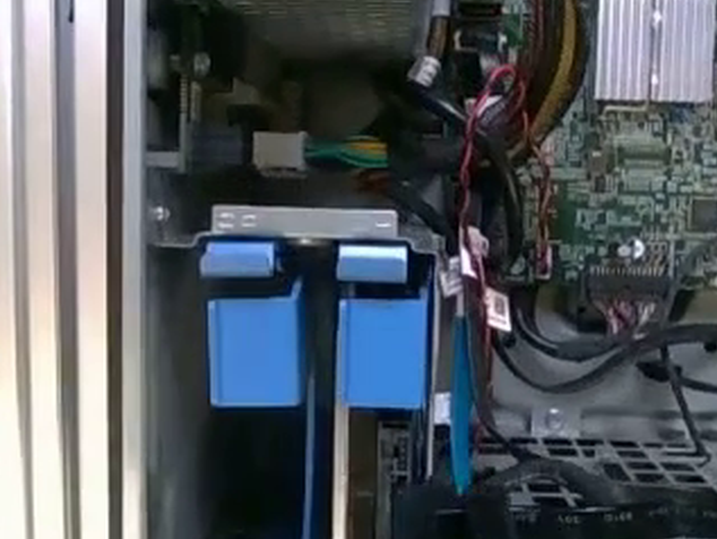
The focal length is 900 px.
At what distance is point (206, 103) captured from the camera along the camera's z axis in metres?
0.235

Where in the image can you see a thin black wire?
(555, 469)

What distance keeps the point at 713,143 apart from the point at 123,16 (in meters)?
0.236

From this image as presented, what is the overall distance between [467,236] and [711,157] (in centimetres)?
11.4

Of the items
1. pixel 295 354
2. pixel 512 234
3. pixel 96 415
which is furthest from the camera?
pixel 96 415

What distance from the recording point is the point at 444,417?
0.271 metres

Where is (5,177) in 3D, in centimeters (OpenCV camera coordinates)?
(-14.7, -3.8, 37.5)

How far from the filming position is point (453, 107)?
0.267 metres

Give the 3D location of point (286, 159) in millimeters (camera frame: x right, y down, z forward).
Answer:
(-21, -32, 261)

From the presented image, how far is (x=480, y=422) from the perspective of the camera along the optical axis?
35.0 centimetres

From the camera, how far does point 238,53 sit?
24.2cm

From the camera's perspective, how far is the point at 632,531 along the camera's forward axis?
0.883ft

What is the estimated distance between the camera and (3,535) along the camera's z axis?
38.9 cm

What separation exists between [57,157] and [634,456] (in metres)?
0.262

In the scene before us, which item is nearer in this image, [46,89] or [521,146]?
[521,146]

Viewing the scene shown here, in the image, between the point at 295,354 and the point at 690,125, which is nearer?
the point at 295,354

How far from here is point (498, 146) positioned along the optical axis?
0.269m

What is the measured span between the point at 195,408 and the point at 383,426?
6.8cm
